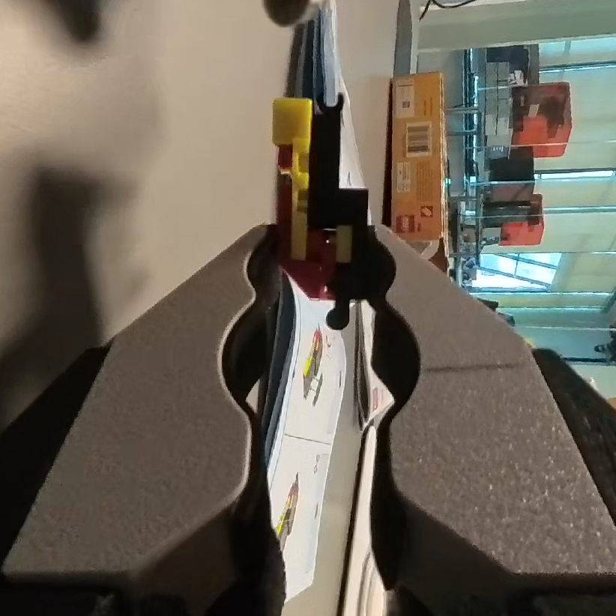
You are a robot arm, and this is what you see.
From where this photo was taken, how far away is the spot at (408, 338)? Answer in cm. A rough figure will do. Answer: 10 cm
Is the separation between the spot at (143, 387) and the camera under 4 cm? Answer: no
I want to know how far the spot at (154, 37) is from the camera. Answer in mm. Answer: 143 mm
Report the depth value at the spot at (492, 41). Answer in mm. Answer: 3470 mm
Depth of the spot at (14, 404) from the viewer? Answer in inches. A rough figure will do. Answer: 4 in
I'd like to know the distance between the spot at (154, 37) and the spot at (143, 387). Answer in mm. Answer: 95 mm
